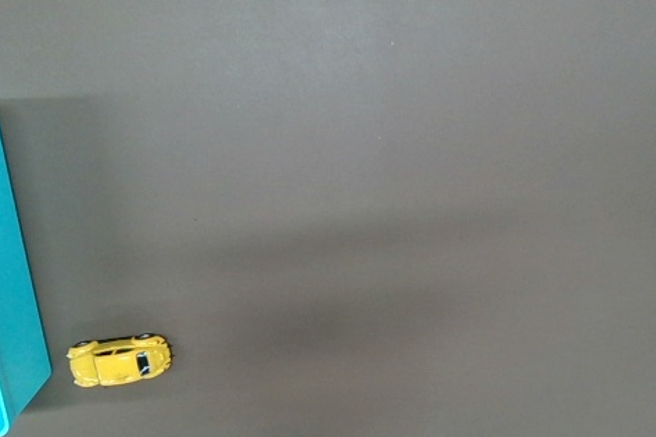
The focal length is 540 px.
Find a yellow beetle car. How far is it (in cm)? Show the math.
Position in the image: (121, 361)
Edge pixels: (70, 367), (171, 354)
Size in the image = sqrt((171 - 70)^2 + (367 - 354)^2) = 102 px
Physical size ≈ 9.4 cm
Depth = focal length * physical size / size in the image = 540 * 9.4 / 102 = 49.8 cm
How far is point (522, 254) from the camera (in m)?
0.518
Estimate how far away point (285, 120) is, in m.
0.468
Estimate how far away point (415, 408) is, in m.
0.563
